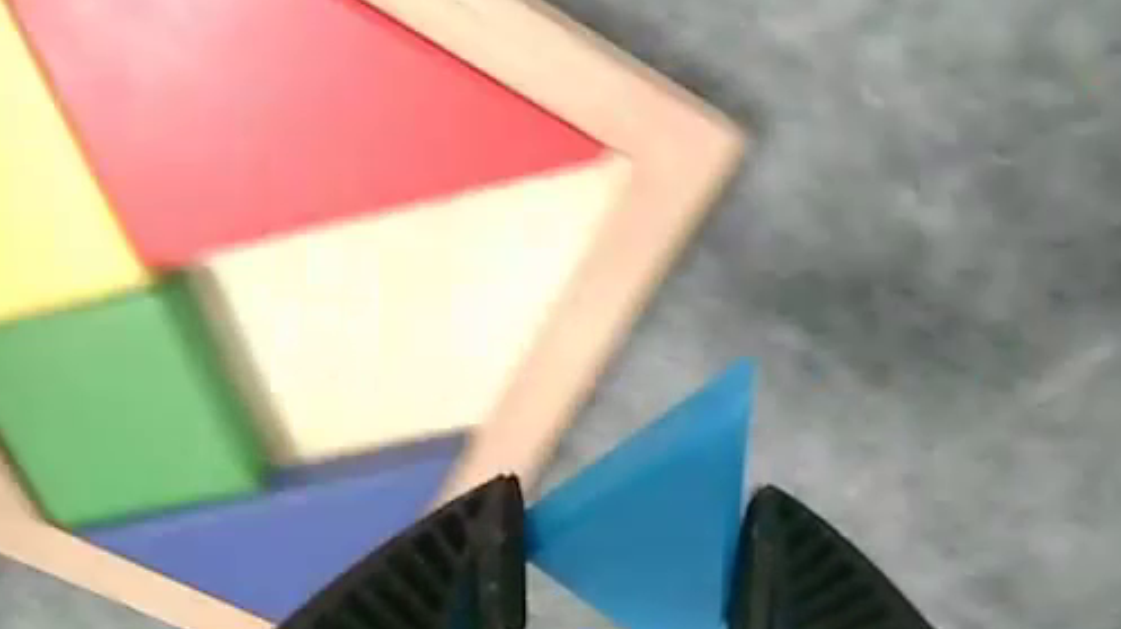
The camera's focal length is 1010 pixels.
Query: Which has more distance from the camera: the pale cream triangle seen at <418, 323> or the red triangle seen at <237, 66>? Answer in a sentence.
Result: The farther one is the pale cream triangle.
